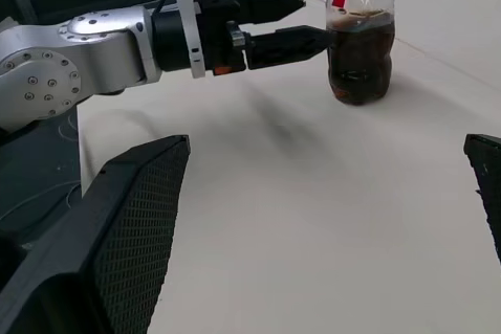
Q1. Is the drink at (358, 53) small enough across to fit a 5 in opening? Write 1 for yes and 0 for no.
A1. 1

